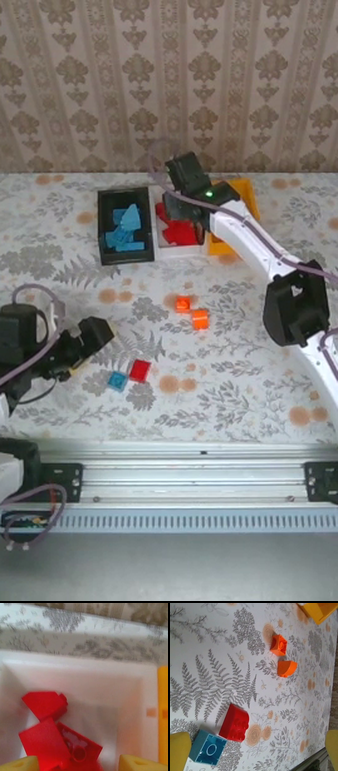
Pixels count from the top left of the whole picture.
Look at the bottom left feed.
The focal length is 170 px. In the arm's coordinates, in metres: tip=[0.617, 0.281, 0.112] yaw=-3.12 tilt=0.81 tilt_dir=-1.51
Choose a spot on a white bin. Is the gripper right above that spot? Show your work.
White bin: at (123, 708)
Spot straight below the gripper: (80, 763)
Error right in the image ≈ 0.041 m
Error up in the image ≈ 0.049 m
Image right, in the arm's axes = (cos(yaw), sin(yaw)) = (cos(-3.12), sin(-3.12)) = (-1.000, -0.022)
Image up, in the arm's axes = (-sin(yaw), cos(yaw)) = (0.022, -1.000)
Move = error right × image right + error up × image up = 0.041 × (-1.000, -0.022) + 0.049 × (0.022, -1.000) = (-0.040, -0.050) m
New position = tip + move = (0.617, 0.281) + (-0.040, -0.050) = (0.577, 0.231) m
Length of the move = √((-0.040)² + (-0.050)²) = 0.064 m
Lined up (within 0.02 m)? 0.064 ≥ 0.02, so no
